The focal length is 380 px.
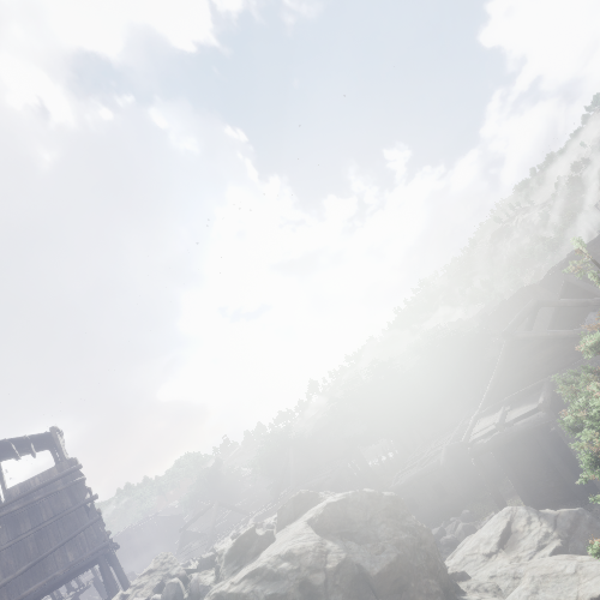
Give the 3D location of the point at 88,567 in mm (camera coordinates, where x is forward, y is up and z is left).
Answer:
(16988, -11491, 8982)

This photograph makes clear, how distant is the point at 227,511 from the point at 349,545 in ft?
170

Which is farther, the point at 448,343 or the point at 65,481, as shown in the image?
the point at 448,343

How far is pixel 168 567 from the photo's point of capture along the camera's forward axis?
13455 millimetres

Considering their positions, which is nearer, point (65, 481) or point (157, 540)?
point (65, 481)

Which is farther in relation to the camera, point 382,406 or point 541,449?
point 382,406

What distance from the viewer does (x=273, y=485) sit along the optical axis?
47074 millimetres

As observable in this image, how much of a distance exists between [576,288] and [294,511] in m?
26.9

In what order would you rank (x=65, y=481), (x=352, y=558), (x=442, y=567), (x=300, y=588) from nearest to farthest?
1. (x=300, y=588)
2. (x=352, y=558)
3. (x=442, y=567)
4. (x=65, y=481)

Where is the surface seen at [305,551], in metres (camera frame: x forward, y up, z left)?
(8.50, -5.62, -0.16)

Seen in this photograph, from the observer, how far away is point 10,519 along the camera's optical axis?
51.2 ft

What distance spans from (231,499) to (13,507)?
60.7 metres

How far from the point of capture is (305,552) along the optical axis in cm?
846

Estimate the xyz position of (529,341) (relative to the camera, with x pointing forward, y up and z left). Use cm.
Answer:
(1736, -200, -1087)

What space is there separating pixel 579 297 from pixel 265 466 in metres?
38.7

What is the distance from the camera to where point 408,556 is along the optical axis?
9555 mm

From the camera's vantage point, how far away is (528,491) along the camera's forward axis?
18.4 m

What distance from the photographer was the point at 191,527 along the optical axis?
58.1 meters

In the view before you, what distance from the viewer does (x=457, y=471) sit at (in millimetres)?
25320

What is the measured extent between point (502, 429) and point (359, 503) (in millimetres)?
9847

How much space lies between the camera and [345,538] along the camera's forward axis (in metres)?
9.73

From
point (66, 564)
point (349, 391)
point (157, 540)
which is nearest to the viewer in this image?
point (66, 564)

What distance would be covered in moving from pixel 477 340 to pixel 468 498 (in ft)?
59.7
